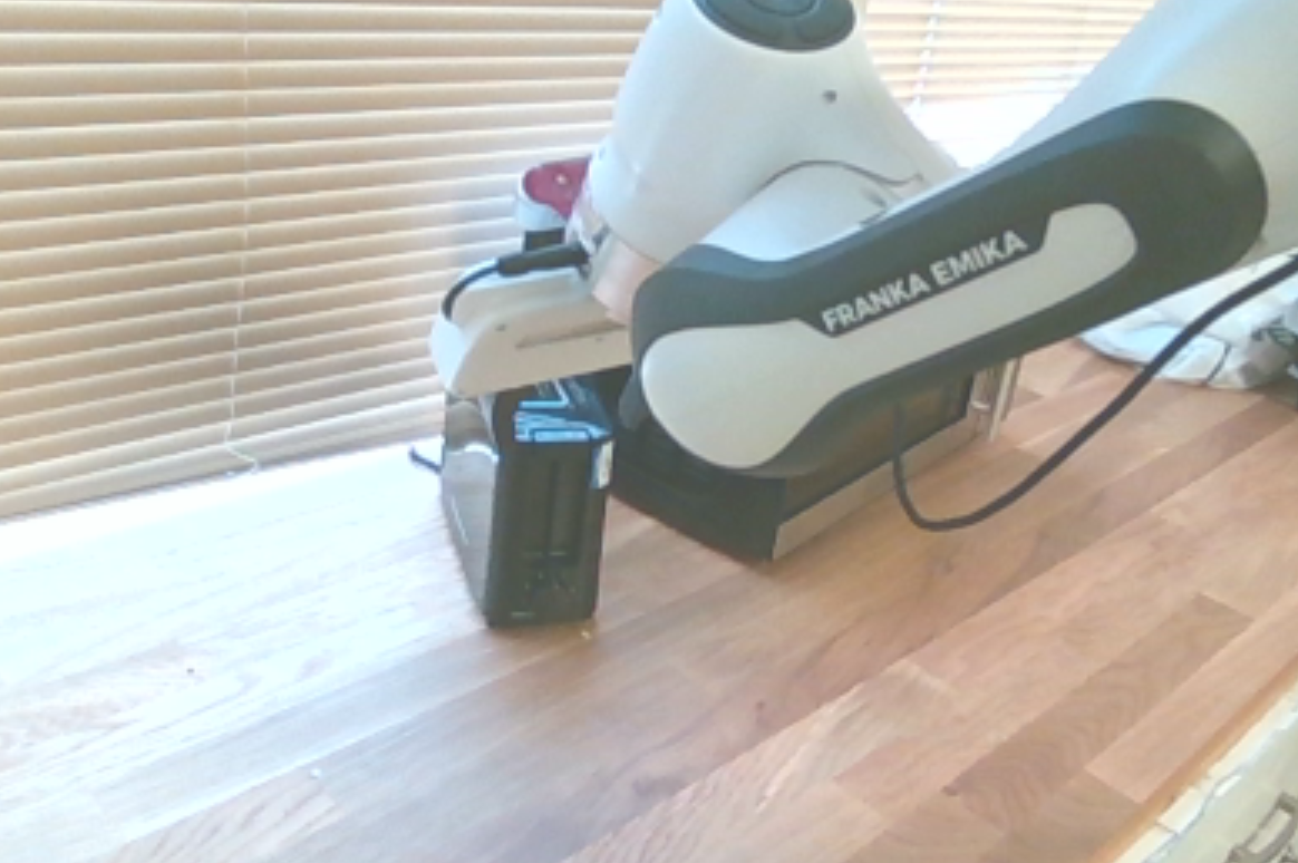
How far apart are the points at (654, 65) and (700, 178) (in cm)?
5.1
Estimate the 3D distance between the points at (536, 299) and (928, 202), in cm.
25.1
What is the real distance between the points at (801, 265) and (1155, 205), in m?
0.129
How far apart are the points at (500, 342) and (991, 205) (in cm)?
30.2
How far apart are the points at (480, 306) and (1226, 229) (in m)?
0.358
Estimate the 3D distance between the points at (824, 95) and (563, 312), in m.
0.184
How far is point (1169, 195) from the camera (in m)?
0.393
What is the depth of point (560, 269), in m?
0.639
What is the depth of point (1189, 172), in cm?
38.9
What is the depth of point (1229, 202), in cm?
39.0
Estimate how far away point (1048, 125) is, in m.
0.422
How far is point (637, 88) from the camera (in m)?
0.559
